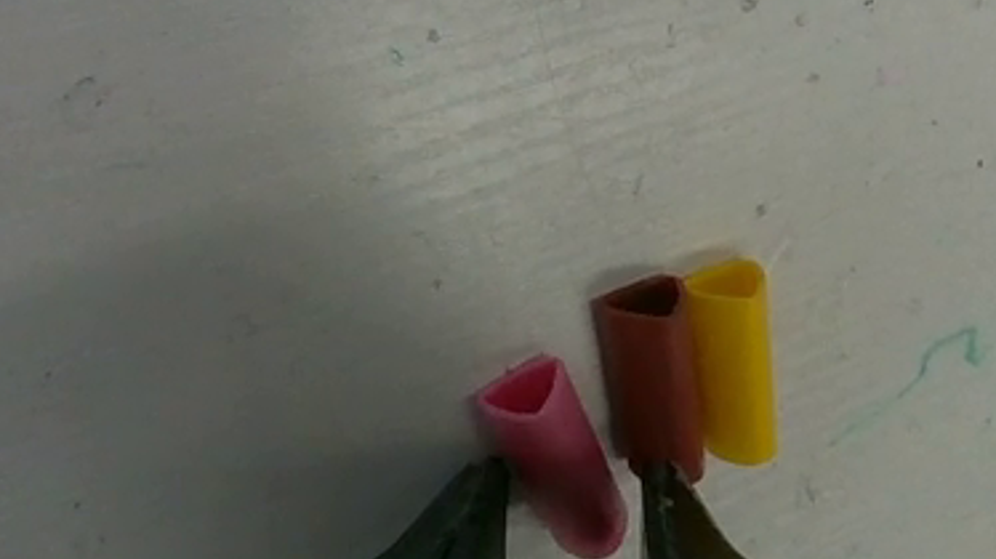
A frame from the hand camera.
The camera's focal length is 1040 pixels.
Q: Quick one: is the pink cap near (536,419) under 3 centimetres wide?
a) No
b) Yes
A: b
